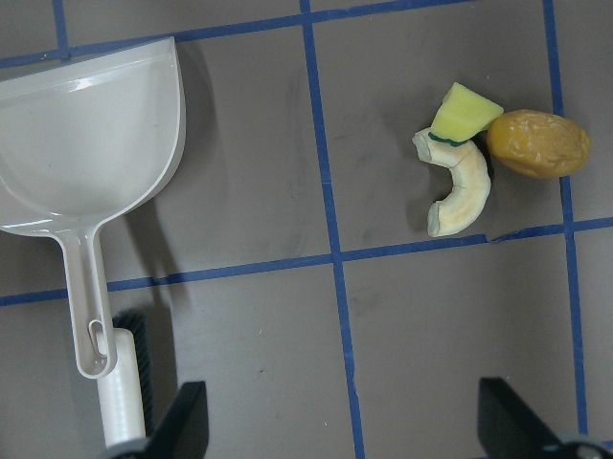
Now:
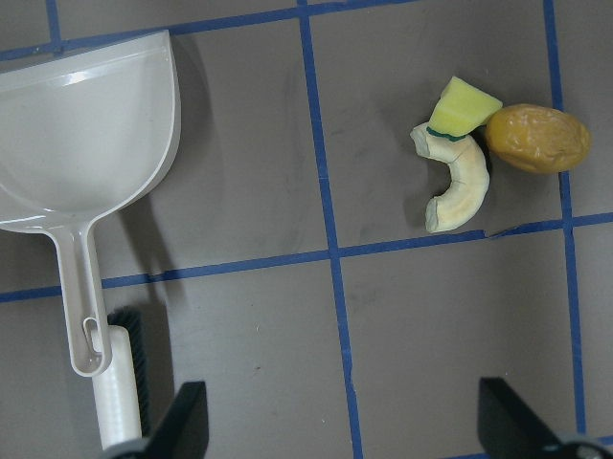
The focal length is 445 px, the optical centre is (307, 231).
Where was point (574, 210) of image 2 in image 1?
[575, 215]
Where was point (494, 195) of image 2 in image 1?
[496, 200]
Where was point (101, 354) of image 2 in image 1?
[106, 356]
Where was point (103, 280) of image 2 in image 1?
[109, 283]
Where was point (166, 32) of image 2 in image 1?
[171, 38]
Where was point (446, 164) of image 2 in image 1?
[448, 169]
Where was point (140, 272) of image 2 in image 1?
[144, 275]
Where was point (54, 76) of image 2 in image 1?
[61, 81]
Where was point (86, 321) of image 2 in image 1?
[92, 324]
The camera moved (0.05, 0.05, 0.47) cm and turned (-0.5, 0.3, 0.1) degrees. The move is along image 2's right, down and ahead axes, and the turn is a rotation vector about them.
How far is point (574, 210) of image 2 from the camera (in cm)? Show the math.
Match in image 1: (575, 215)
Lens distortion: small
With the camera's turn undone = (575, 215) rotated by (0.5, -0.3, -0.1) degrees = (572, 211)
Shift in x = 572 - 574 = -2 px, too small to triangulate
Depth ~ 44.9 cm
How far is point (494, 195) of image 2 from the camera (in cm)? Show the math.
Match in image 1: (496, 200)
Lens distortion: small
With the camera's turn undone = (496, 200) rotated by (0.5, -0.3, -0.1) degrees = (493, 196)
Shift in x = 493 - 494 = -1 px, too small to triangulate
Depth ~ 44.9 cm
